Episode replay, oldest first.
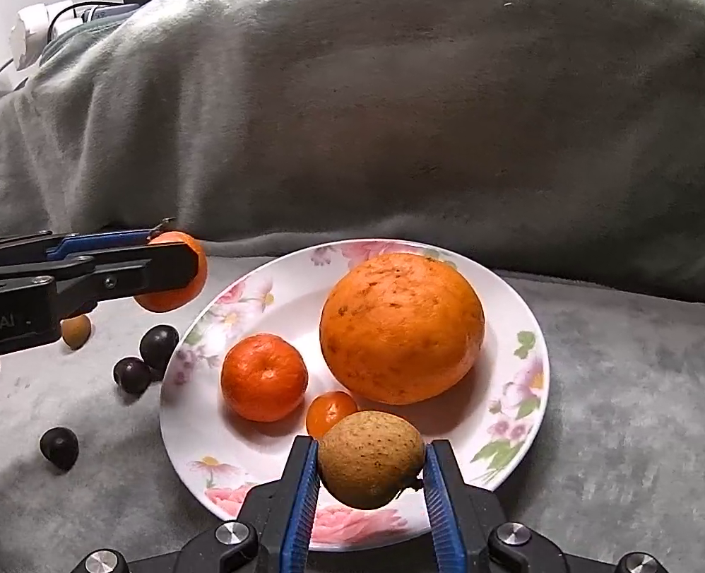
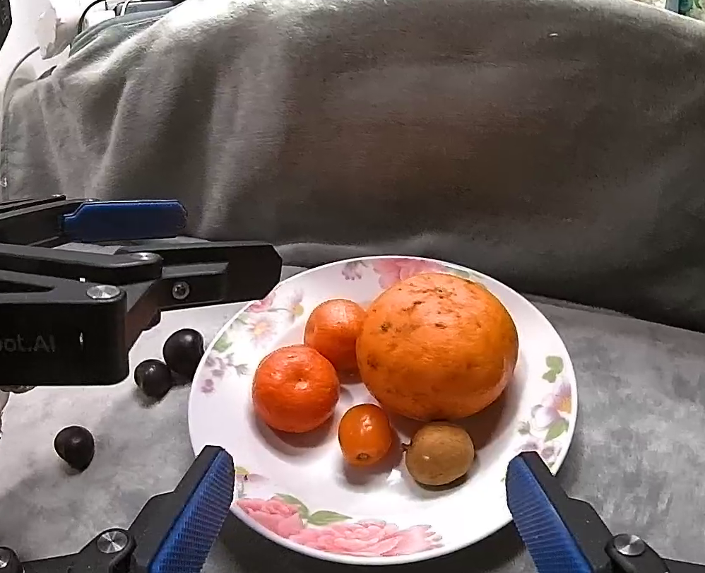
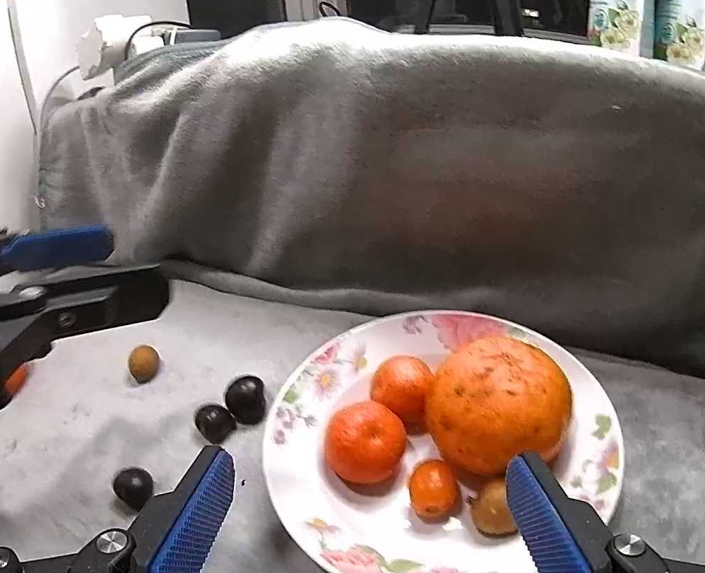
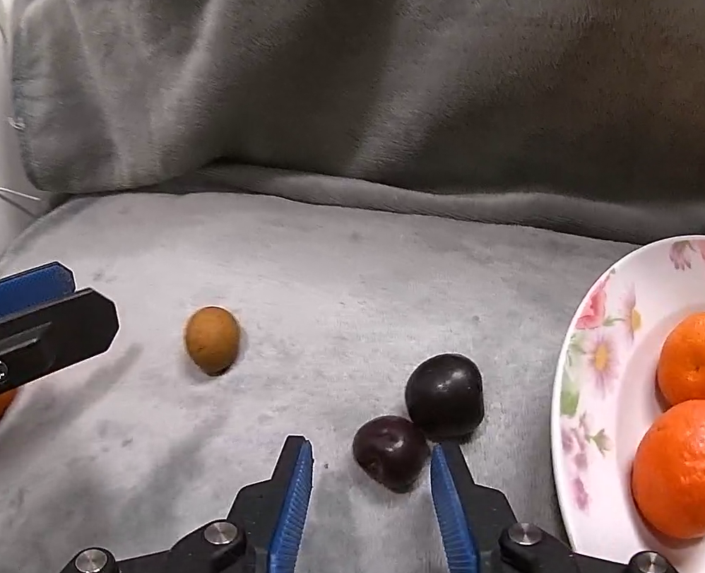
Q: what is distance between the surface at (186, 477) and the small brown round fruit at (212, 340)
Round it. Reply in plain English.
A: That's roughly 6 centimeters.
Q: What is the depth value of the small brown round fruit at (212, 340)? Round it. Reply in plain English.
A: That's 17 centimeters.
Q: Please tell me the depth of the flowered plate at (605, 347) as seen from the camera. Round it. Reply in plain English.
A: Roughly 12 centimeters.
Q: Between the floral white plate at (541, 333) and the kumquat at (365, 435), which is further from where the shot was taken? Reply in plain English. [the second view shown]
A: The farther one is the floral white plate.
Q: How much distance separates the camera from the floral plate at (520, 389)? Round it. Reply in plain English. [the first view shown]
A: Approximately 17 centimeters.
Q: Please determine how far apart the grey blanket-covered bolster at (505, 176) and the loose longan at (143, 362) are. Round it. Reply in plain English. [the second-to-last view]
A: About 27 centimeters apart.
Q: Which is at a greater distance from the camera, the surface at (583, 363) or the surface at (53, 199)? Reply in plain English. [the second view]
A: The surface at (583, 363) is further.
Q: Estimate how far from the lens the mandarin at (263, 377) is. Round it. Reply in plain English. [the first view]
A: Estimated at 19 centimeters.
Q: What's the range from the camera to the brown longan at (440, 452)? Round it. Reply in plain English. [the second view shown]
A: The camera is 16 centimeters from the brown longan at (440, 452).
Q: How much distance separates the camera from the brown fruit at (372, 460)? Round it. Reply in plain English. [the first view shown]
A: 10 centimeters or so.
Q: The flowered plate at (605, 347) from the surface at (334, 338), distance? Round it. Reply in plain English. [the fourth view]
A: Roughly 10 centimeters.
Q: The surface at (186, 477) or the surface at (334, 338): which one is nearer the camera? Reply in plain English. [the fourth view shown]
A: The surface at (186, 477) is in front.
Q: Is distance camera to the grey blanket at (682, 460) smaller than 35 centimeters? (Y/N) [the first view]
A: Y.
